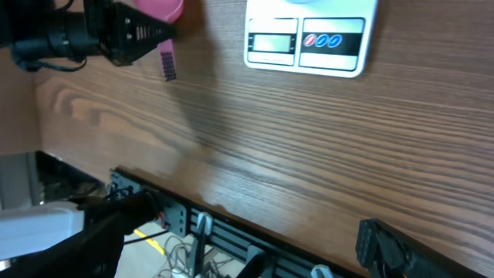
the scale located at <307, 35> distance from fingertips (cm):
26.2
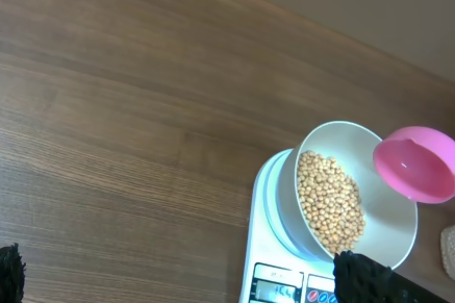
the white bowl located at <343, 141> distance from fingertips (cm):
37.7
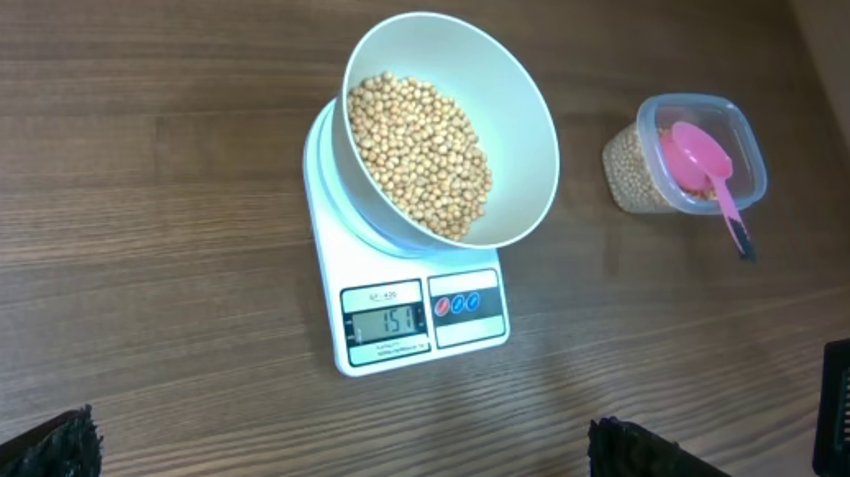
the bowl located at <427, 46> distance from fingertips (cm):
34.5
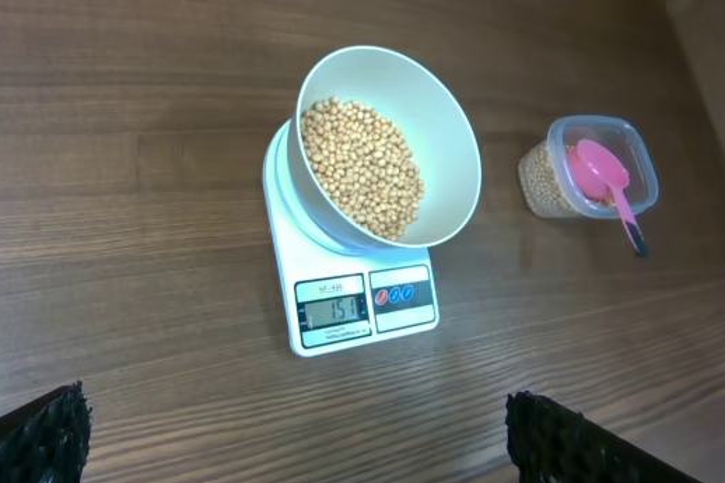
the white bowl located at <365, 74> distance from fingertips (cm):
34.4
